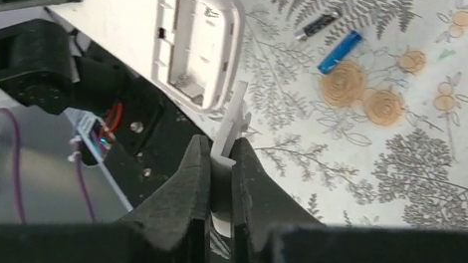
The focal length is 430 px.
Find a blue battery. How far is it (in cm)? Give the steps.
Location: (351, 40)
Endpoints: (320, 71), (359, 32)
Apparent span = sqrt((359 - 320)^2 + (71 - 32)^2) = 55 px
True span: about 4.3 cm
Distance = focal length * true span / apparent span = 430 * 4.3 / 55 = 33.6 cm
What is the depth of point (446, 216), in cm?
28.0
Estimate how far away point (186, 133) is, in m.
0.453
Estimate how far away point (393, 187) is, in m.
0.306
